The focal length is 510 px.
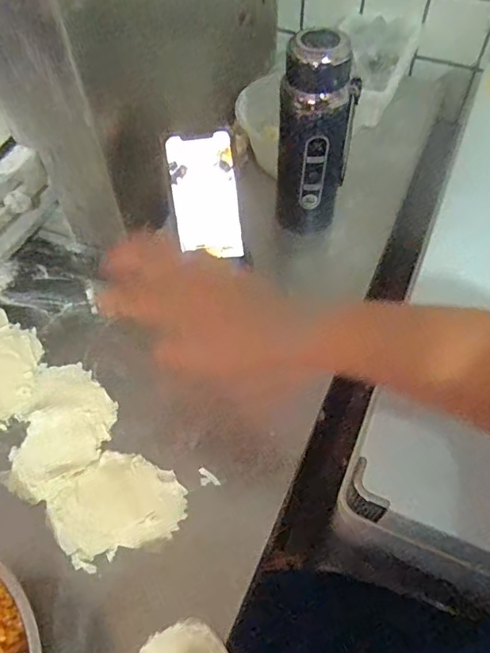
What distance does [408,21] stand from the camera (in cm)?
80.7

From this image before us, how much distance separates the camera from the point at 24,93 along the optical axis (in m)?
0.465

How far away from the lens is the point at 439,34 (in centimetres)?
83.4

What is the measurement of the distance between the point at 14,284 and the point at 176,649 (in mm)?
448

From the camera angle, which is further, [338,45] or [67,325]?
[67,325]

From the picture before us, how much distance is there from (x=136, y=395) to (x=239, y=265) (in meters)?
0.178

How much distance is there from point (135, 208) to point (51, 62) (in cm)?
18.4

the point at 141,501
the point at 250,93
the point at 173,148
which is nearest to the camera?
the point at 141,501

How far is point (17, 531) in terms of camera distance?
17.74 inches

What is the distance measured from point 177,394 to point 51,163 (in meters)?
0.272

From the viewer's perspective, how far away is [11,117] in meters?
0.502

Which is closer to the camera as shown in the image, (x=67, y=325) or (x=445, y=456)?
(x=445, y=456)

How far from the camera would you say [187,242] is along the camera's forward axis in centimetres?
54.8

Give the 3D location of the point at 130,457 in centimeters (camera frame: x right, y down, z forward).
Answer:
(-10.8, 12.4, 48.3)

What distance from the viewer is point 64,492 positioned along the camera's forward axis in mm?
465

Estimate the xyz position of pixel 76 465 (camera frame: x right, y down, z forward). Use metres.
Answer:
(-0.157, 0.130, 0.477)

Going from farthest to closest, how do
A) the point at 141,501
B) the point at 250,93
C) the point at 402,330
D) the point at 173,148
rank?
the point at 250,93, the point at 173,148, the point at 141,501, the point at 402,330

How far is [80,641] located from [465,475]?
0.336 metres

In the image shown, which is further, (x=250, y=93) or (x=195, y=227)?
(x=250, y=93)

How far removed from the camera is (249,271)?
56.4 cm

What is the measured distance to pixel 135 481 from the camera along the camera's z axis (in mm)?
470

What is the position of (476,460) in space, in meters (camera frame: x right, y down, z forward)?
(0.184, 0.106, 0.404)

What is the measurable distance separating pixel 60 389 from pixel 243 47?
1.745ft
